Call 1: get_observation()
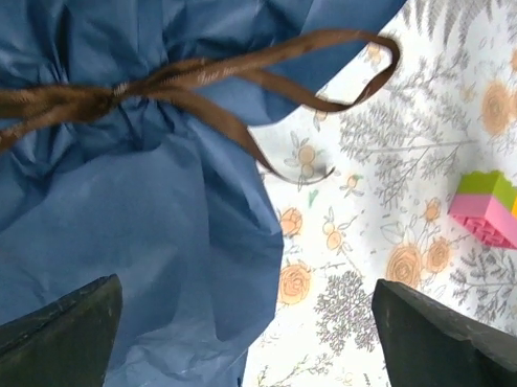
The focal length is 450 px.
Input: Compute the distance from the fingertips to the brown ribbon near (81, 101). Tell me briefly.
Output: Around 3.7 inches to the brown ribbon near (81, 101).
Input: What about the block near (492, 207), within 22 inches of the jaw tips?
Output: Yes.
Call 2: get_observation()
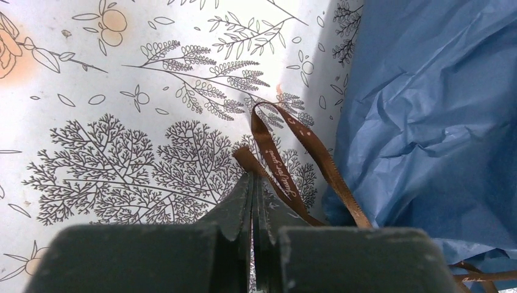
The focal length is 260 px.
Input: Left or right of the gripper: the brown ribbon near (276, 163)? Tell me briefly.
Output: The answer is right.
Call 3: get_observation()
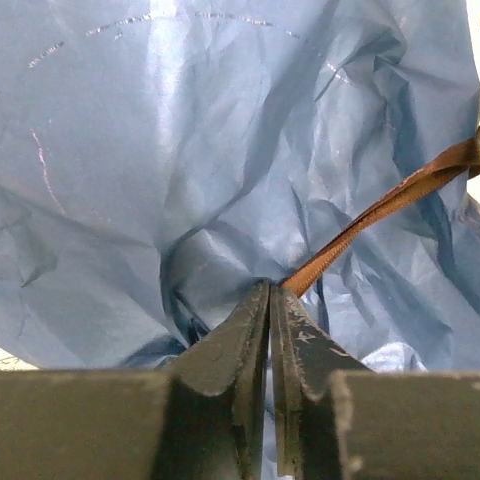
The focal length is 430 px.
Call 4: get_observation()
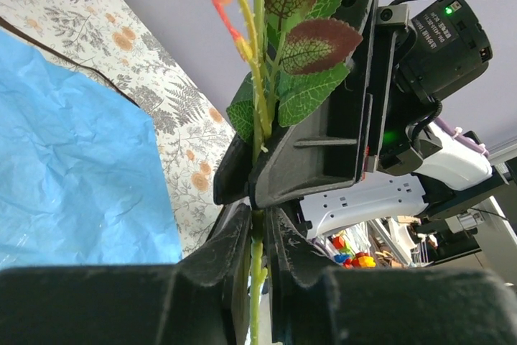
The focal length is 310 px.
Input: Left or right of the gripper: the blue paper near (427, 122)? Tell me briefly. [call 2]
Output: The answer is right.
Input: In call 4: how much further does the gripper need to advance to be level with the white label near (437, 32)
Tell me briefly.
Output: About 4.9 inches, forward only.
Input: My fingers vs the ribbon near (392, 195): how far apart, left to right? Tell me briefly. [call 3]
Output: Around 1.8 inches to the right.
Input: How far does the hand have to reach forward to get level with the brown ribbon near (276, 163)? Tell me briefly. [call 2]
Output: It's 0.5 inches.
